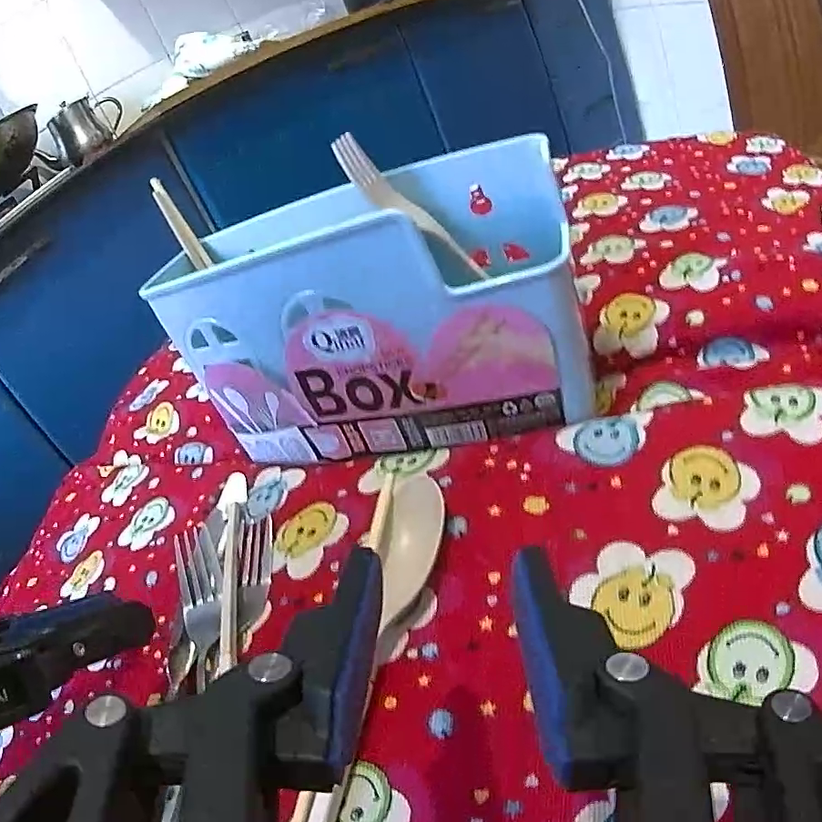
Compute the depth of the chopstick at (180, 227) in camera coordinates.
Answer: around 26.1 centimetres
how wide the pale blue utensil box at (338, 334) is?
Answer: around 12.6 centimetres
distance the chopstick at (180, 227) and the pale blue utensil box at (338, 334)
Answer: around 12.8 centimetres
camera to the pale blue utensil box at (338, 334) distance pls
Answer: around 21.8 centimetres
